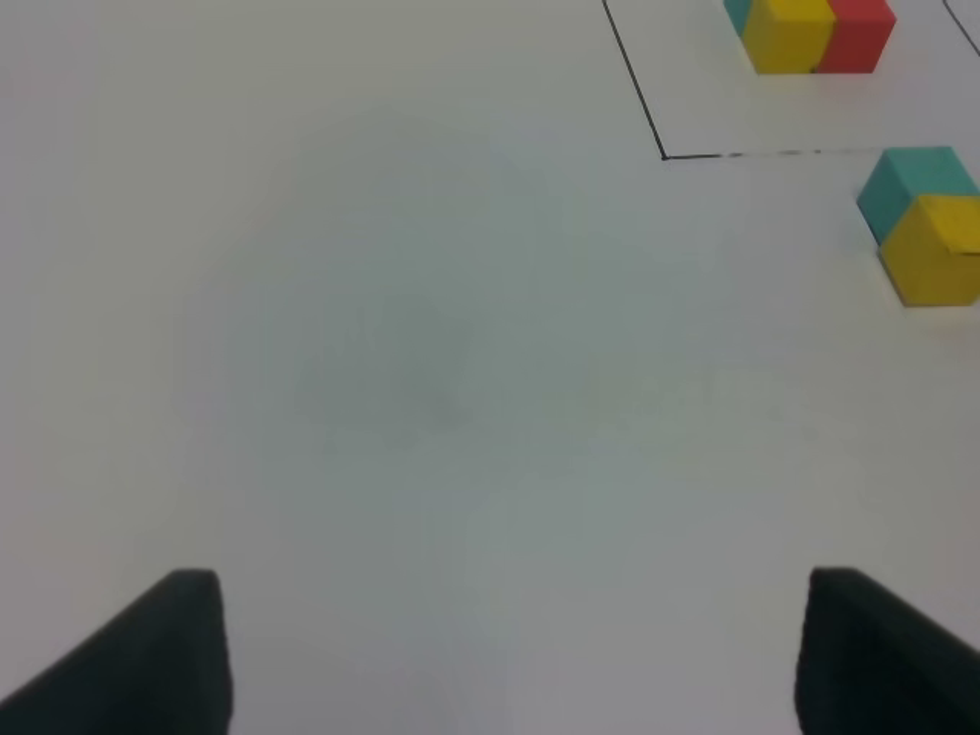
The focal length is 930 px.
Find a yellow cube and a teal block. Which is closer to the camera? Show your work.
Yellow cube: pixel (787, 34), depth ≈ 55.4 cm
Teal block: pixel (907, 175), depth ≈ 47.6 cm
Compare the depths: 47.6 < 55.4
Closer to the camera: teal block
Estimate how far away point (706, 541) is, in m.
0.381
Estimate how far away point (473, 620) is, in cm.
35.5
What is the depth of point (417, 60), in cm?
56.0
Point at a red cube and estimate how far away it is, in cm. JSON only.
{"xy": [865, 22], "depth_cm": 55.0}
